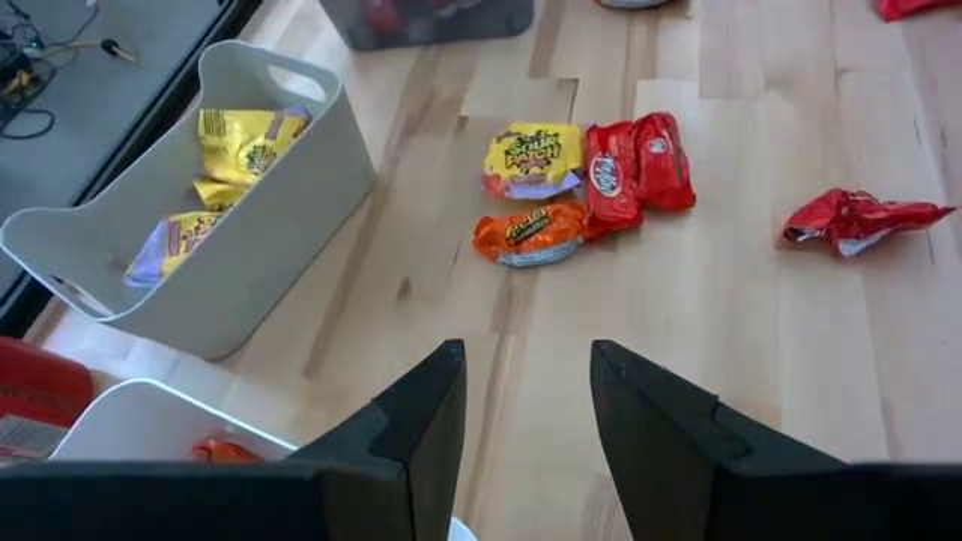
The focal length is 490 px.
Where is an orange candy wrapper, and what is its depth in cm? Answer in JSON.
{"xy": [532, 239], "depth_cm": 29.4}
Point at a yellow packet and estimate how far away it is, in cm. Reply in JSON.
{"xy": [535, 152], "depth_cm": 33.2}
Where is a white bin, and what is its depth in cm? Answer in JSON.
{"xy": [75, 245], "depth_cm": 31.6}
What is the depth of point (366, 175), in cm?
34.6
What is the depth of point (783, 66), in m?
0.347
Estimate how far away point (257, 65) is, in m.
0.346
